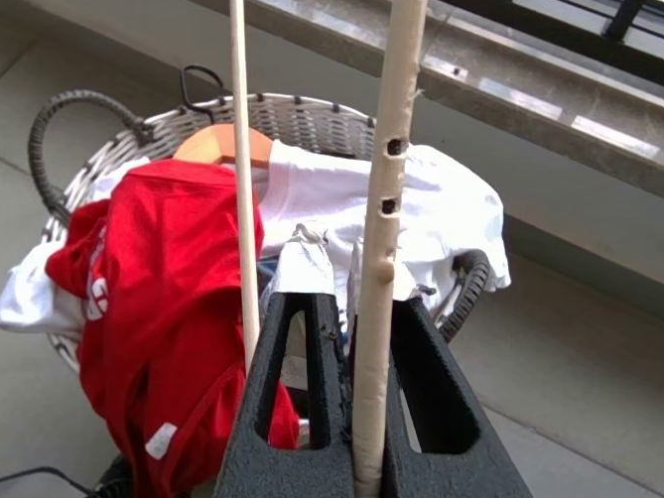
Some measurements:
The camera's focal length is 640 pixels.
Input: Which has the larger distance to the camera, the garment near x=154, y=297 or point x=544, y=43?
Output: Point x=544, y=43.
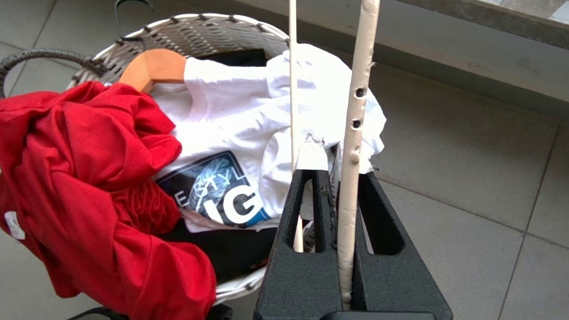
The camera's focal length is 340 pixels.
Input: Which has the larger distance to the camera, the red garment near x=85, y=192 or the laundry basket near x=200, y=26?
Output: The laundry basket.
